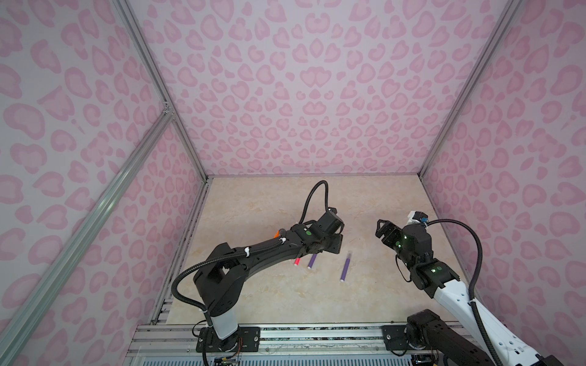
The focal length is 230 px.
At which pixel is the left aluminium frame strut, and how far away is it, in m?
(167, 113), 0.915 m
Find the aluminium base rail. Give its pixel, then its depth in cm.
(177, 340), 76.4 cm
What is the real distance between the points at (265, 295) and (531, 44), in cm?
117.4
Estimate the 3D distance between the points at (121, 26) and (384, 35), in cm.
85.0
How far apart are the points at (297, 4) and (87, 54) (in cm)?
61.6
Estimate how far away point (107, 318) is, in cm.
67.1
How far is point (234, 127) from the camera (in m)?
1.042
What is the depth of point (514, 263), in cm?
75.2
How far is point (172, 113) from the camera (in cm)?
94.3
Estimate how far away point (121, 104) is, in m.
0.718
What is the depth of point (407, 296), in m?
0.844
